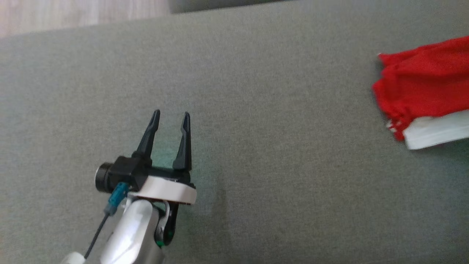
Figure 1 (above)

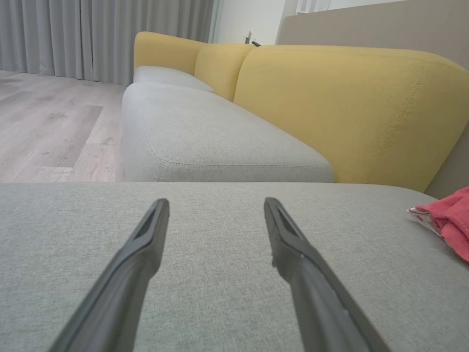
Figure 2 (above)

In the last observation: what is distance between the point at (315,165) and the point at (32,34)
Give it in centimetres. 356.4 cm
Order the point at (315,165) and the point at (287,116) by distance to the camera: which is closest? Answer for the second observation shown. The point at (315,165)
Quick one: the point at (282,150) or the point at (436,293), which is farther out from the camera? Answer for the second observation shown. The point at (282,150)
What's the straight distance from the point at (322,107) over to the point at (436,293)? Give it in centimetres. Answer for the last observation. 73.3 cm
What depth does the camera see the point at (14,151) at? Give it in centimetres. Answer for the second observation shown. 101.9 cm
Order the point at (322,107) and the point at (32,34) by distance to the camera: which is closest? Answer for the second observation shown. The point at (322,107)
